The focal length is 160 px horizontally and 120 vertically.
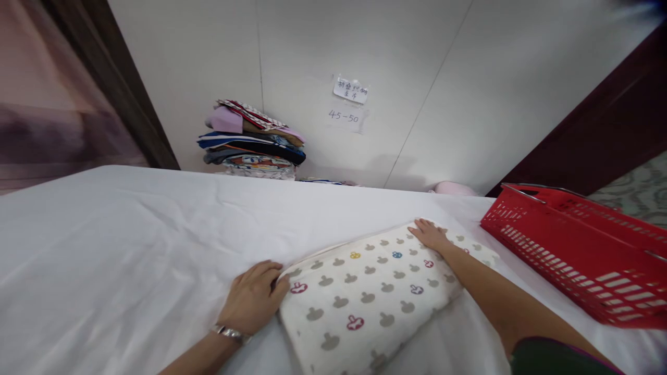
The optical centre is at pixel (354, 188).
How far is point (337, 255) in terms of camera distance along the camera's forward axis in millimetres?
382

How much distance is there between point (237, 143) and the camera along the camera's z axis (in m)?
0.743

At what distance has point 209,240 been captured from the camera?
14.96 inches

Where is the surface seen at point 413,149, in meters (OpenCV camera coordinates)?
(0.505, -0.437, 1.374)

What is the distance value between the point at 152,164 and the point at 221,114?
1036 millimetres

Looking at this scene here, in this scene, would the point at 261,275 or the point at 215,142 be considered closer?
the point at 261,275

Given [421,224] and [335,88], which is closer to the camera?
[421,224]

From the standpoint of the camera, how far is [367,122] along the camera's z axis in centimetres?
113.1

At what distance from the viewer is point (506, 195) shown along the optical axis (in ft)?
1.789

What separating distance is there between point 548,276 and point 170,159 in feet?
7.336

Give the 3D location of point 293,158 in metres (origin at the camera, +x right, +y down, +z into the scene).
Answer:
(-0.316, -0.205, 0.858)

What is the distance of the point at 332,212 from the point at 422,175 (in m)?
1.386

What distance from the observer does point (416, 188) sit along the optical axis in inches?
64.82

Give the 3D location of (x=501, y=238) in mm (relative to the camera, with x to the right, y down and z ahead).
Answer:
(543, 245, 593)

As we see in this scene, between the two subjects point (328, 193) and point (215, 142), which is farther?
point (215, 142)

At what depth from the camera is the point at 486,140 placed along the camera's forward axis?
1.565 m

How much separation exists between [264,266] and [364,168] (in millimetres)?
1174

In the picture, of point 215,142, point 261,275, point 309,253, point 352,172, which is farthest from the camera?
point 352,172

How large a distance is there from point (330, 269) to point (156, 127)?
1683 millimetres

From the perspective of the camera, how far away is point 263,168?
83.9 cm

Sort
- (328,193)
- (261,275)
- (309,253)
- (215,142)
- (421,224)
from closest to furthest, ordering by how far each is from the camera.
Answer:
(261,275) → (309,253) → (421,224) → (328,193) → (215,142)

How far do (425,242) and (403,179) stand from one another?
3.551 ft

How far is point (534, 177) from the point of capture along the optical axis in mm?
1786
